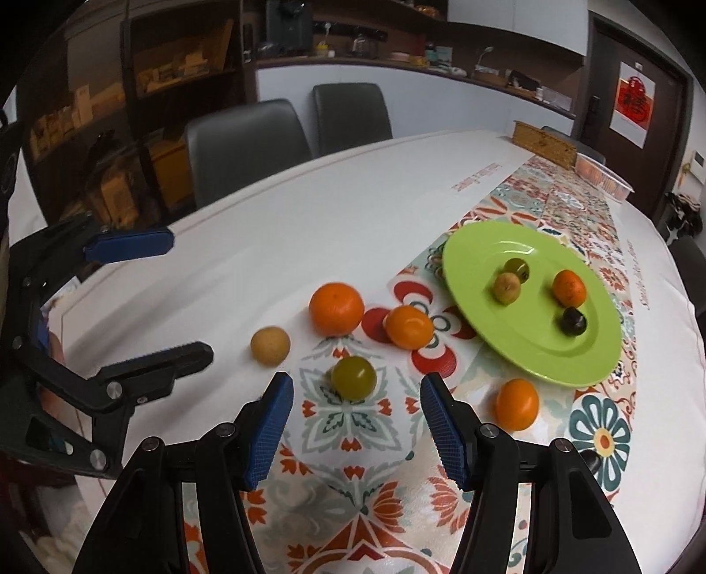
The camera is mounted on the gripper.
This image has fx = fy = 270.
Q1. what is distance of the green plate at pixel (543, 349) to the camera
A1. 18.9 centimeters.

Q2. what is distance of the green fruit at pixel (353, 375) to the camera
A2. 16.1 centimeters.

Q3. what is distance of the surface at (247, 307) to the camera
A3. 22.1 centimeters.

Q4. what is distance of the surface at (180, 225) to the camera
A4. 31.1 centimeters.

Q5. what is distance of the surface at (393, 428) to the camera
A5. 15.8 centimeters.

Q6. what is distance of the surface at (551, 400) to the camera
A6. 16.4 centimeters.

